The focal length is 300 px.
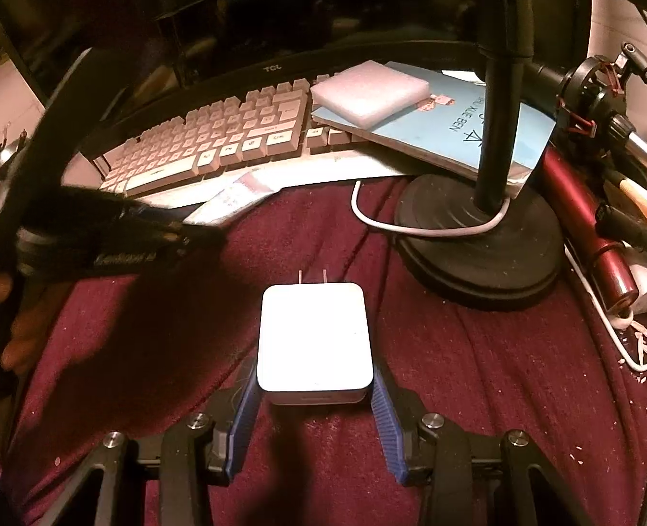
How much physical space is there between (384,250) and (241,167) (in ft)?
0.518

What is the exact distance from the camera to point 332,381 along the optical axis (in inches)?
3.98

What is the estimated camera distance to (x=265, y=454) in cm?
11.0

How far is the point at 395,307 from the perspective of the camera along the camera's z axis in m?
0.145

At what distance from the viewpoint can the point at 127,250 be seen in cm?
11.9

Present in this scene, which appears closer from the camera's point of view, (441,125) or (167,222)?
(167,222)

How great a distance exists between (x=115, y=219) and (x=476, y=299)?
6.83 inches

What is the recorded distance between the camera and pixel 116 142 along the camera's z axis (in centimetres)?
34.3

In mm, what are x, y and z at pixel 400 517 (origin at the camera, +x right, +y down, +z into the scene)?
(31, 98, 81)

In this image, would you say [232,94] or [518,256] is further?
[232,94]

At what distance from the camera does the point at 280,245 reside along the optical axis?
191mm

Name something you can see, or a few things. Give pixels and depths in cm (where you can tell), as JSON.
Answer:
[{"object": "white cable", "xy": [373, 222]}, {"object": "red cylinder", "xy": [592, 235]}, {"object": "maroon cloth", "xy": [463, 370], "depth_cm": 11.6}, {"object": "blue notebook", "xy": [453, 120], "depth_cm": 17.9}, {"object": "white square charger", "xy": [314, 341], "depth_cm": 11.2}, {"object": "white foam block", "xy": [369, 91], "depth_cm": 20.0}]

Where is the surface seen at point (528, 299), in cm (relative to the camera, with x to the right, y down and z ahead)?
(10.3, 1.6, 12.2)

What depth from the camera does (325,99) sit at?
214 millimetres

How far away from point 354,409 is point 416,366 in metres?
0.033

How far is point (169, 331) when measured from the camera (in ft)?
0.545

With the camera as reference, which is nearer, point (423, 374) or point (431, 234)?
point (423, 374)

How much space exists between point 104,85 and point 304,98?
0.694 feet
